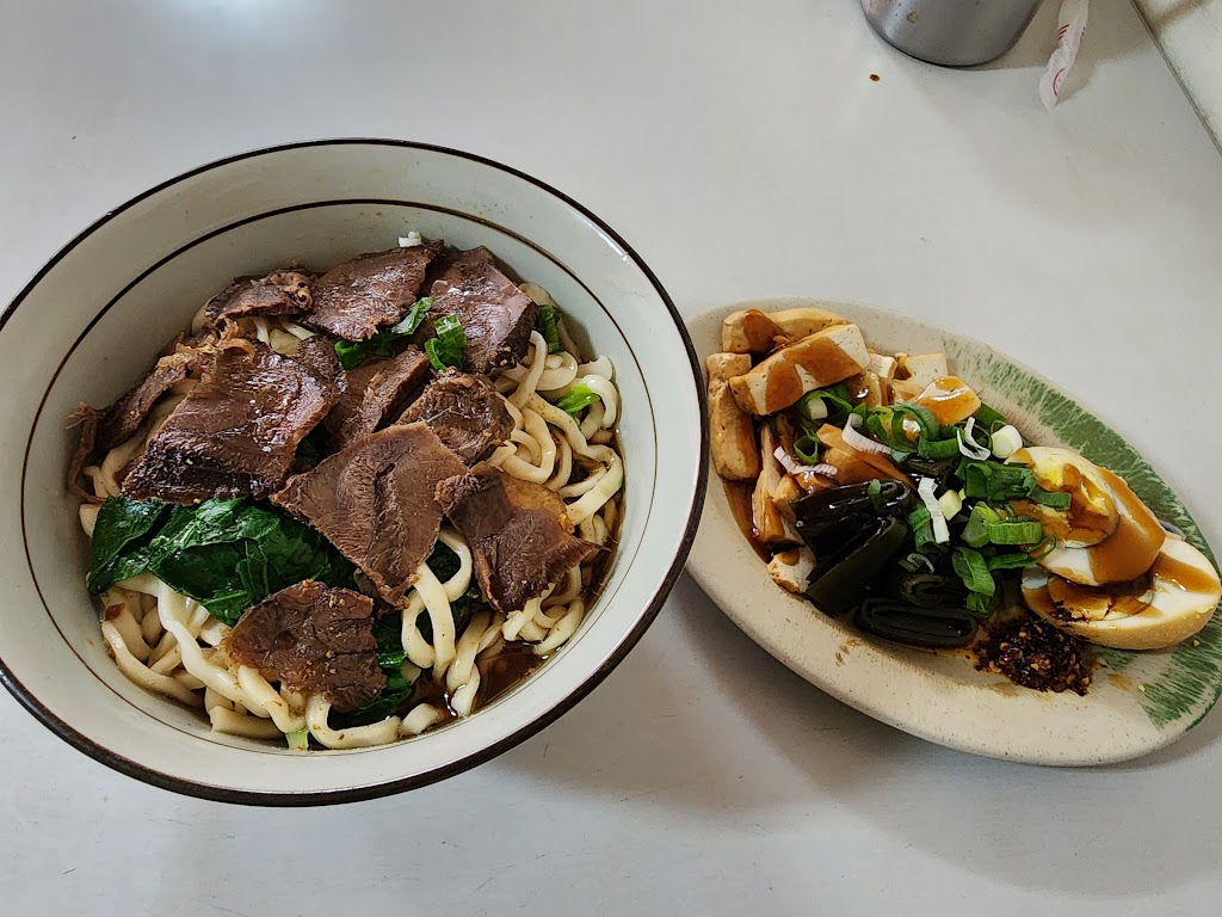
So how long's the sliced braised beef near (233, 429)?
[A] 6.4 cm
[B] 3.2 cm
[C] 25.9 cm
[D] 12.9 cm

A

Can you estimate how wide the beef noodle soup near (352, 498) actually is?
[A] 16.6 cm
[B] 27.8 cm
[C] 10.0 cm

A

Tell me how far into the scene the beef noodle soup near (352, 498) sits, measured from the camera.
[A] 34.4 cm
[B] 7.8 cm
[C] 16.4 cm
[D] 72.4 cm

A

